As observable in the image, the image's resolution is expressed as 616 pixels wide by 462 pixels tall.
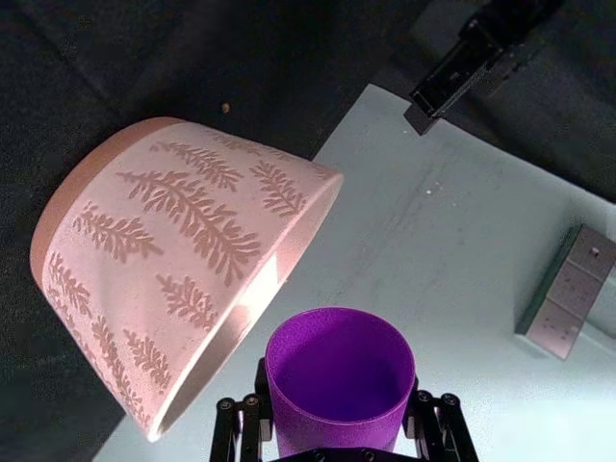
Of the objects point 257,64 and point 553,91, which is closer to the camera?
point 257,64

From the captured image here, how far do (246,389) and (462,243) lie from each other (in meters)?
0.522

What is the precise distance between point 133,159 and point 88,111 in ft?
0.065

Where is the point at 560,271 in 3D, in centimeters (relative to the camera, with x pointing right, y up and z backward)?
(50.5, -8.1, -74.9)

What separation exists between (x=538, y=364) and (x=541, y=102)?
1.682ft

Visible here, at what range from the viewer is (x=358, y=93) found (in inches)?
19.62

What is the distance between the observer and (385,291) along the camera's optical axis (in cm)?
76.2

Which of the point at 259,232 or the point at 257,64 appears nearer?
the point at 259,232

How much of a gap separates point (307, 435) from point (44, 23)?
0.141 m

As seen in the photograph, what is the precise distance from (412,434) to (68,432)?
27.6cm

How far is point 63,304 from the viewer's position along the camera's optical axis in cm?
13.2

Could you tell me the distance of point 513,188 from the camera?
2.660ft

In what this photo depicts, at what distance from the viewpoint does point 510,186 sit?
2.661 ft

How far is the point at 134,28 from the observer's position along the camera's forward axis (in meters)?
0.119

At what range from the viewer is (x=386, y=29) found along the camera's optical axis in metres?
0.422

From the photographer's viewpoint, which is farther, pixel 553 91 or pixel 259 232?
pixel 553 91

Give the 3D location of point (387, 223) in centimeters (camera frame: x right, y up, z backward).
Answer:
(16.6, 1.6, -78.7)

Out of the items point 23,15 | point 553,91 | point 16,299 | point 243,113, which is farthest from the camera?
point 553,91

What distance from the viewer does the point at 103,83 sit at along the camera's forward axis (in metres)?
0.121

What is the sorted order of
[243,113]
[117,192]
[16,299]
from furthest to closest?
[243,113] → [16,299] → [117,192]

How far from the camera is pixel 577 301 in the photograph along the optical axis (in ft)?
2.422

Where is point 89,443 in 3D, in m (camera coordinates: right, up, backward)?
(-0.198, -0.193, -0.341)

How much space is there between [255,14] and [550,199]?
0.836m
